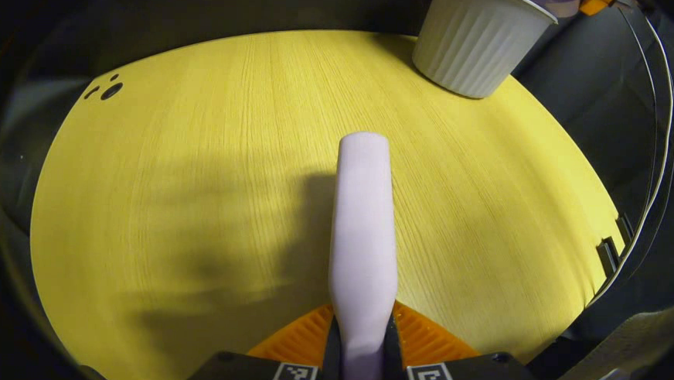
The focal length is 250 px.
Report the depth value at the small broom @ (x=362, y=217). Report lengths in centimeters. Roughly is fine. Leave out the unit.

12

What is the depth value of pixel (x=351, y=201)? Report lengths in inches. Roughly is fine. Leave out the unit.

5

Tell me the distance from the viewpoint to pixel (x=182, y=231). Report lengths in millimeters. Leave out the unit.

205

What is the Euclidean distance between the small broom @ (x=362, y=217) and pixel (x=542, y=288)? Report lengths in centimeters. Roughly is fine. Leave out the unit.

31

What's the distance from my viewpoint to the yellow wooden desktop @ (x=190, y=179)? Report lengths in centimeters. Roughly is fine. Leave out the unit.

23

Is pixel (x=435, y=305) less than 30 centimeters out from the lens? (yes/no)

Yes.

